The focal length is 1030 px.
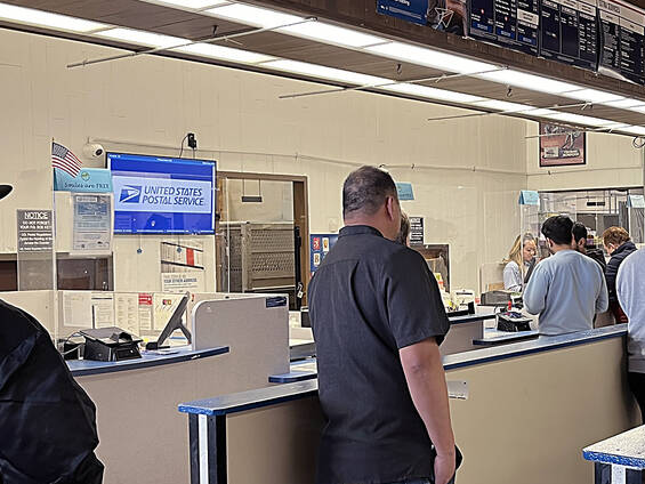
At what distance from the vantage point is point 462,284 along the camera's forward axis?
12129mm

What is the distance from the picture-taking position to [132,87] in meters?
8.71

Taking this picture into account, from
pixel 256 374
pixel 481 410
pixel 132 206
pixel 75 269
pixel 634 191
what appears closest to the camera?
pixel 481 410

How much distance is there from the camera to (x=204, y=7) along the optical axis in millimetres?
4447

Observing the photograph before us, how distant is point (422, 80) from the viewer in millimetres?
6062

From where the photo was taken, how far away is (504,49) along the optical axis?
5.84 m

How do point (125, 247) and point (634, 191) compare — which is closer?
point (125, 247)

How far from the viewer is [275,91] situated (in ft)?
32.6

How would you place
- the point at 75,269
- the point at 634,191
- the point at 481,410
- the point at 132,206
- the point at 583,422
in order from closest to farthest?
the point at 481,410 < the point at 583,422 < the point at 75,269 < the point at 132,206 < the point at 634,191

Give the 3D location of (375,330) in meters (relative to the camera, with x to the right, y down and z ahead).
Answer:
(0.14, 0.24, 2.78)

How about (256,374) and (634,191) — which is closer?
(256,374)

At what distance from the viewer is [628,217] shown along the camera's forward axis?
40.0ft

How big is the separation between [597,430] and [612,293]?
225 centimetres

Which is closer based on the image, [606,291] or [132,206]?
[606,291]

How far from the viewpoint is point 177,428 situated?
4.46m

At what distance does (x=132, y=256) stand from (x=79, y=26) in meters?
4.04

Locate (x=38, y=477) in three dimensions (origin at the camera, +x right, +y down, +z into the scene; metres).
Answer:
(-0.50, 0.42, 1.89)

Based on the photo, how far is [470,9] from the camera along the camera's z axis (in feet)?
18.4

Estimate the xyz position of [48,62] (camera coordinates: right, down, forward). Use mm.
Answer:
(-2049, -1356, 8119)

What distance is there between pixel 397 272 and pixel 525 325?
4153 mm

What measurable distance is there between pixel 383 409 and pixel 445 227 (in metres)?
9.43

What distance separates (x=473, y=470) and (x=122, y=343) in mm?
1647

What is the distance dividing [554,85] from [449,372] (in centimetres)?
357
